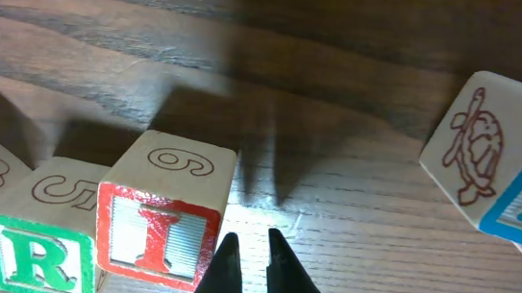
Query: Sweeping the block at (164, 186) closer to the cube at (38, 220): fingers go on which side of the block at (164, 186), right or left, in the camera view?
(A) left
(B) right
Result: (B) right
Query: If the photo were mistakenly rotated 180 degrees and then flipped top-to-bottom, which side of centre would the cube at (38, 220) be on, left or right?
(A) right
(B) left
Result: (A) right
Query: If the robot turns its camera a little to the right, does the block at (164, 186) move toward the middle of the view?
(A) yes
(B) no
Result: (B) no
